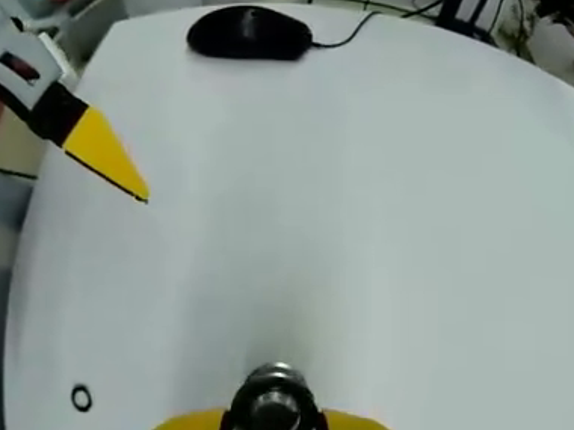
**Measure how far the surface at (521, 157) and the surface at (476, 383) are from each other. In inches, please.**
8.0 inches

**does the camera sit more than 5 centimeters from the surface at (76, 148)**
Yep

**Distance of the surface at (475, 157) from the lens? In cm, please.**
23.2 centimeters

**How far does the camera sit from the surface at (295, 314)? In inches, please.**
7.2 inches

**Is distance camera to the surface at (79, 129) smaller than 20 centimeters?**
Yep

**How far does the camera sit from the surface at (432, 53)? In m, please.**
0.283 meters

